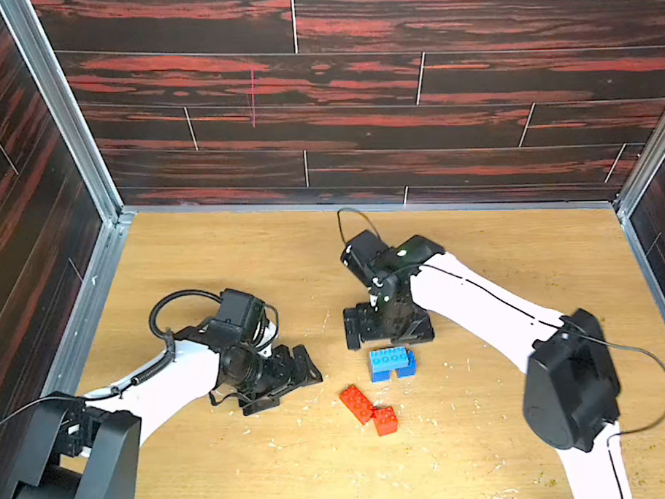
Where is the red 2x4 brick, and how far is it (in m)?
(360, 407), 0.910 m
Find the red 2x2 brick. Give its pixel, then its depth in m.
(387, 421), 0.874 m
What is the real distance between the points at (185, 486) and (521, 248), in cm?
80.0
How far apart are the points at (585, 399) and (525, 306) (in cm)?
11.2
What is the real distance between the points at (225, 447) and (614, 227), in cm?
93.5
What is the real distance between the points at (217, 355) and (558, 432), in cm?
39.0
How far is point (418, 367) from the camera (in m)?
0.968
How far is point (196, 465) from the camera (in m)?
0.870
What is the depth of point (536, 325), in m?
0.563
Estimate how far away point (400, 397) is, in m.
0.942
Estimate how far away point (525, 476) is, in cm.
85.8
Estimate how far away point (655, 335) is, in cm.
101.8
